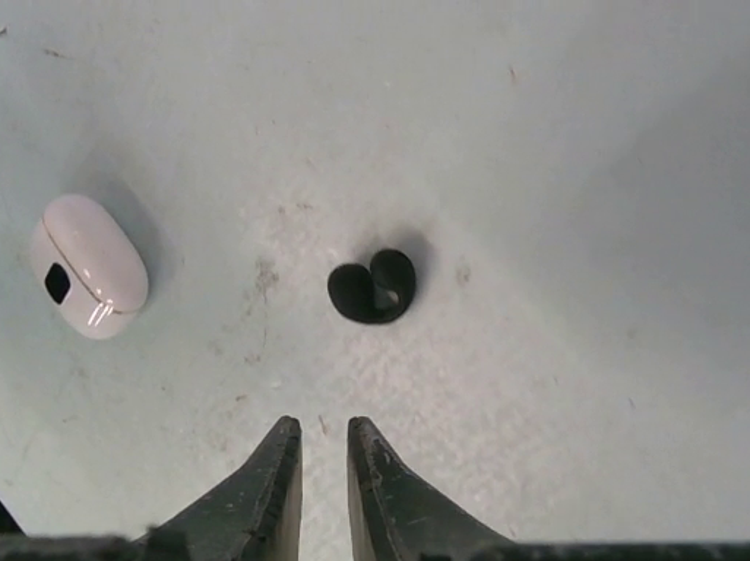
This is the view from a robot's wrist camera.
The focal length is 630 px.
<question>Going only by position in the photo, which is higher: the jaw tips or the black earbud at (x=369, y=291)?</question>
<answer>the black earbud at (x=369, y=291)</answer>
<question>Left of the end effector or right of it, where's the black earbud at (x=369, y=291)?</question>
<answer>right</answer>
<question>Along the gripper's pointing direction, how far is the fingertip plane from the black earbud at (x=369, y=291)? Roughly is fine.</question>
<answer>5 cm</answer>
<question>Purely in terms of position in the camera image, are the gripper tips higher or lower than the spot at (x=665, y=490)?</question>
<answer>higher</answer>
